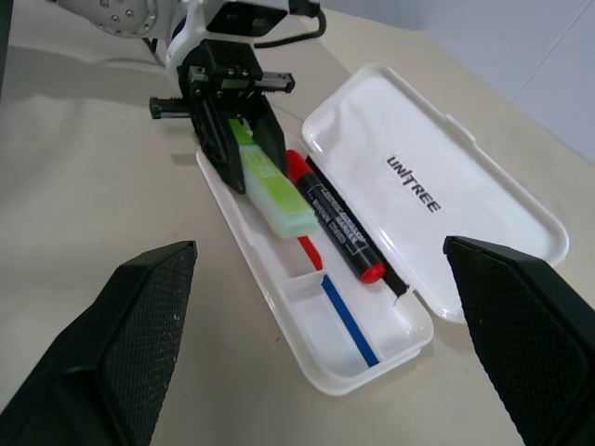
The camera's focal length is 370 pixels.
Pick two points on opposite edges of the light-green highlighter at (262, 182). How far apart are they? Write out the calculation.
True size ≈ 2.8 cm
Opposite edges: (246, 195), (279, 170)
Size in pixels = √((279 − 246)² + (195 − 170)²) = 41 px
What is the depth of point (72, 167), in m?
0.231
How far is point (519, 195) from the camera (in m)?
0.239
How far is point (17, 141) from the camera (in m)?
0.230
